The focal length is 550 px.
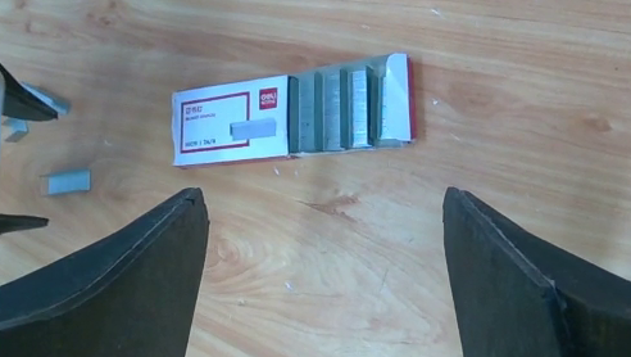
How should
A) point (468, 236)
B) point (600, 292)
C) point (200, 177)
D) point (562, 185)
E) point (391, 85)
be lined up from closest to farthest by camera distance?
point (600, 292)
point (468, 236)
point (562, 185)
point (391, 85)
point (200, 177)

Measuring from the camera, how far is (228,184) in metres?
0.279

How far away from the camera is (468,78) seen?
228 mm

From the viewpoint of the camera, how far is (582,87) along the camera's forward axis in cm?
20.7

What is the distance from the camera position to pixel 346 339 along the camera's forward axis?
24.3cm

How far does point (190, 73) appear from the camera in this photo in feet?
0.974

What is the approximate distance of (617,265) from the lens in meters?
0.198

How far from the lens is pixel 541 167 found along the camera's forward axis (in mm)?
212

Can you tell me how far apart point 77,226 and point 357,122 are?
185 millimetres

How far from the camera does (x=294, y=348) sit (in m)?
0.254

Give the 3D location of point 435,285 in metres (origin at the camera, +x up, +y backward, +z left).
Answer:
(-0.043, -0.227, -0.049)

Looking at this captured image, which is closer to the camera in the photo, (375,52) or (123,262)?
(123,262)

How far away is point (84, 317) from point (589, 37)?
0.667ft

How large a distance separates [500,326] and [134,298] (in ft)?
0.214

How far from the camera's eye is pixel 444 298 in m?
0.226

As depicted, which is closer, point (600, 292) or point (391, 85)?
point (600, 292)

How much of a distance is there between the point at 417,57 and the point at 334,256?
96 mm

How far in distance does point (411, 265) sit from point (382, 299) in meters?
0.020

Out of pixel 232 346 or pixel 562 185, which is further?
pixel 232 346

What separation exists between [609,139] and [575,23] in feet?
0.156

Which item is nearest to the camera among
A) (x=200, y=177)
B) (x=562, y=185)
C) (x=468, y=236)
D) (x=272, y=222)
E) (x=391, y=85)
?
(x=468, y=236)

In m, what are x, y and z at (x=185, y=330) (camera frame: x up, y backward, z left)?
(-0.035, -0.130, 0.030)

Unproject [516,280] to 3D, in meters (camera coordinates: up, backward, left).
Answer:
(-0.017, -0.091, -0.033)
